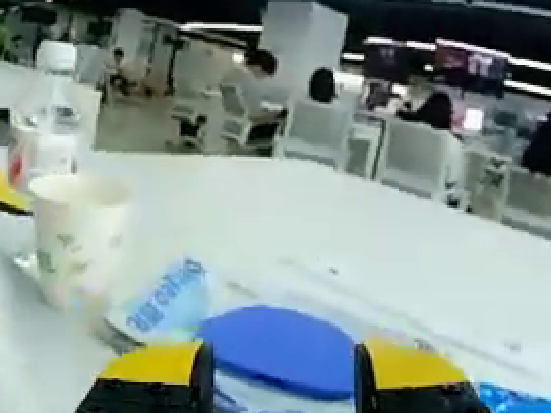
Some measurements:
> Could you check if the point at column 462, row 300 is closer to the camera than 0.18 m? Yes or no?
no
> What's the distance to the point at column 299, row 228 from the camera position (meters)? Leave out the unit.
0.569
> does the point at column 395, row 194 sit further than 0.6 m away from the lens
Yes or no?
yes
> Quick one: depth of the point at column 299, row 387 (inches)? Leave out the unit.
8.9
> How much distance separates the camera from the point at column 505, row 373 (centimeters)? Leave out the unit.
29.2
